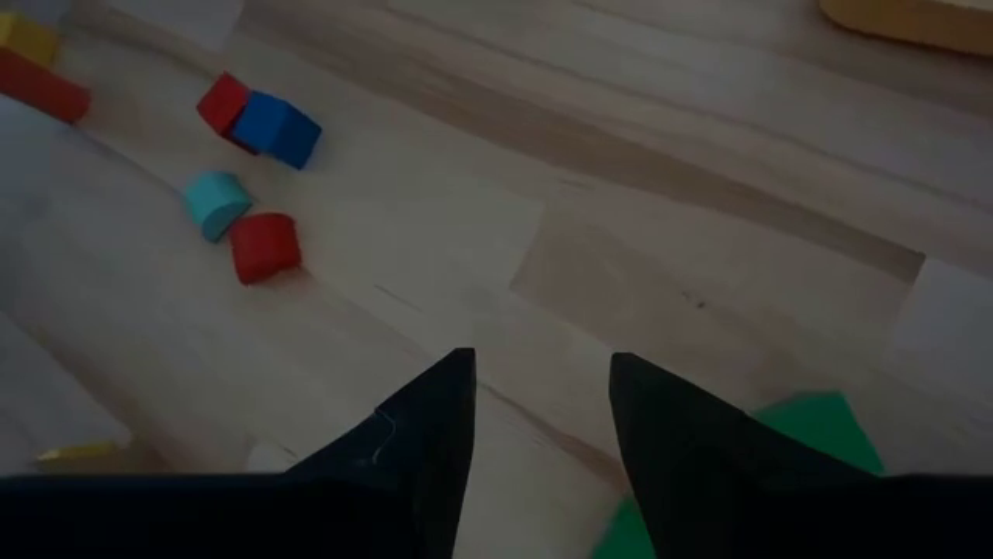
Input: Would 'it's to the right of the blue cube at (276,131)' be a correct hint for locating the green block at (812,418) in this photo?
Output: yes
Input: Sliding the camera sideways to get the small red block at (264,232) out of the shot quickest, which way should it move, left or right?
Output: right
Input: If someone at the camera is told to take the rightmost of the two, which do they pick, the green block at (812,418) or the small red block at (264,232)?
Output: the green block
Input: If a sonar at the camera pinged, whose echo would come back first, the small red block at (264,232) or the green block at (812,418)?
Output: the green block
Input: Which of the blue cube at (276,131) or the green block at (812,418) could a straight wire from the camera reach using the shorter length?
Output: the green block
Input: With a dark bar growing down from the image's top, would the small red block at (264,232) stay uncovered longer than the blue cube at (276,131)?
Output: yes
